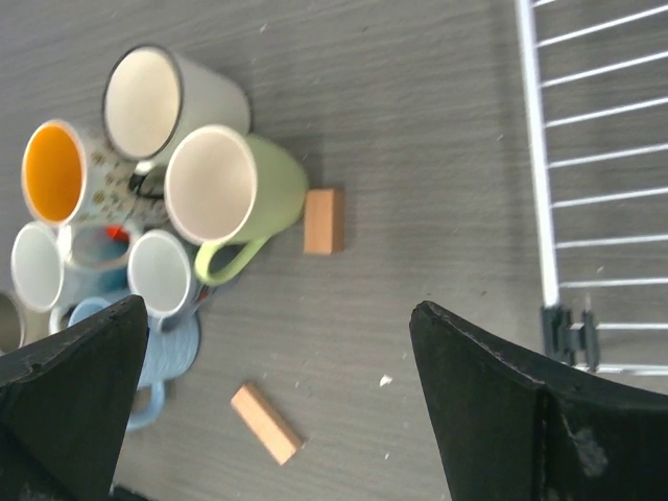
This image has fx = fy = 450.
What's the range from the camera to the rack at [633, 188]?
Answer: Approx. 11.7 inches
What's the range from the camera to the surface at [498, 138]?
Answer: Approx. 12.9 inches
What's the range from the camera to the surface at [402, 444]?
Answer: Approx. 14.4 inches
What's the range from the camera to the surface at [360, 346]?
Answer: Approx. 14.8 inches
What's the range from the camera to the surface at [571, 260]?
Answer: Approx. 12.3 inches
